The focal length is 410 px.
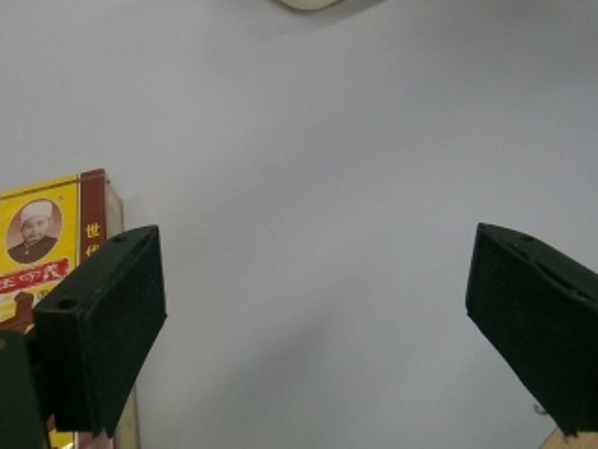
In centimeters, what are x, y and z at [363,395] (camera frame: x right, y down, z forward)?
(2.3, 6.1, 14.5)

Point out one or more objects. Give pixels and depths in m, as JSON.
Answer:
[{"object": "red-and-yellow printed box", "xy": [32, 255], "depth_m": 0.152}]

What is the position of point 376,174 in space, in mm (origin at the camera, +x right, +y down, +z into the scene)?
(38, -25, 207)

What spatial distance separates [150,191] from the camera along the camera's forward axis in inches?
7.92

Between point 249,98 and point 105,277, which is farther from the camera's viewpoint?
point 249,98

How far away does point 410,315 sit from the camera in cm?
16.3

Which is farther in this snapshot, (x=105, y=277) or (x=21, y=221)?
(x=21, y=221)

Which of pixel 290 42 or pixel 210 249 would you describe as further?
pixel 290 42

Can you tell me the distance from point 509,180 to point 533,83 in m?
0.08

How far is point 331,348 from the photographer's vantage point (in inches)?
6.10

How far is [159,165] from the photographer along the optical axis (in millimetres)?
211

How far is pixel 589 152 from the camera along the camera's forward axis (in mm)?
214

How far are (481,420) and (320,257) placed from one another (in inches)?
3.27

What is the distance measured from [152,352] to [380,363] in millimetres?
87

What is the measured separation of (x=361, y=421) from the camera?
0.460 feet

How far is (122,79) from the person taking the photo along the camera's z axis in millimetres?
256

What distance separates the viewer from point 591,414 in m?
0.07

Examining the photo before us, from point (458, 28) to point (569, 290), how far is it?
0.27 metres
